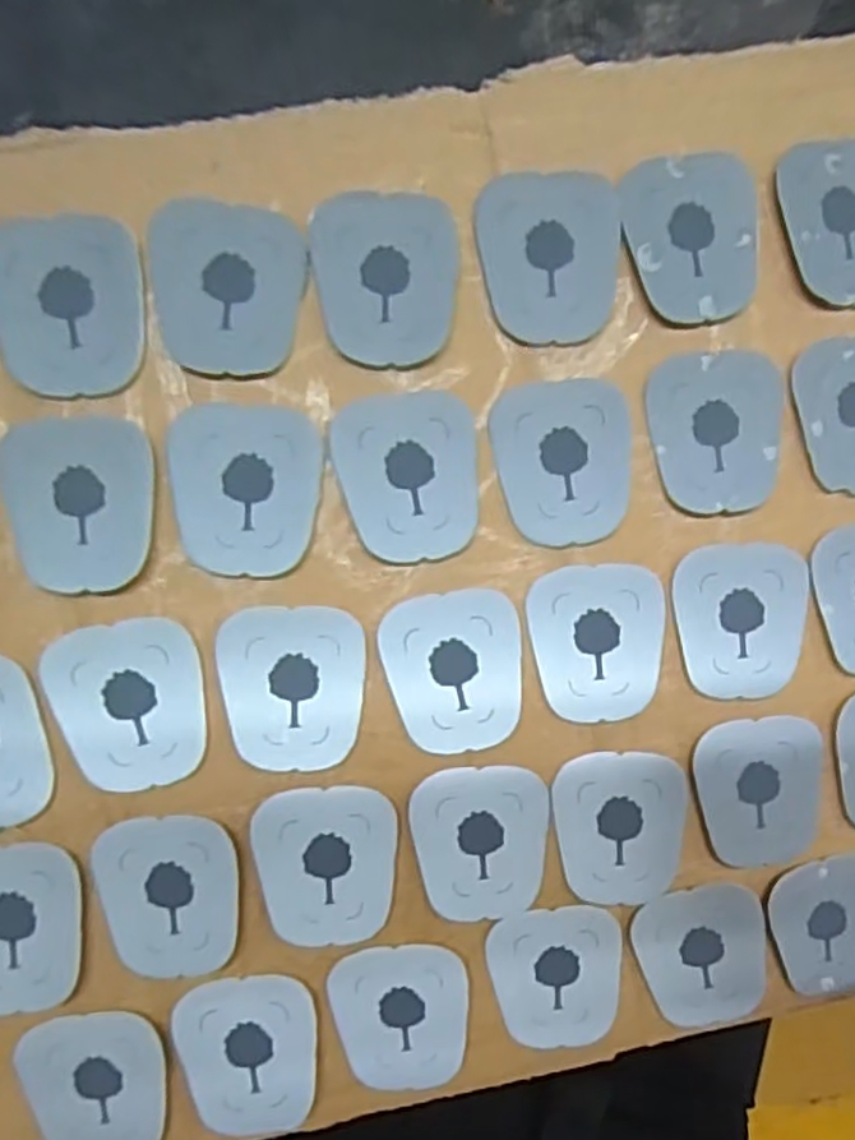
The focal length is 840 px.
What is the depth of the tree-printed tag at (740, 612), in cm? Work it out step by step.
Edge pixels: (746, 543), (746, 700)
True size: about 3.9 cm
Size in pixels = 700 - 543 = 157 px
Depth = focal length * true size / size in pixels = 840 * 3.9 / 157 = 20.9 cm
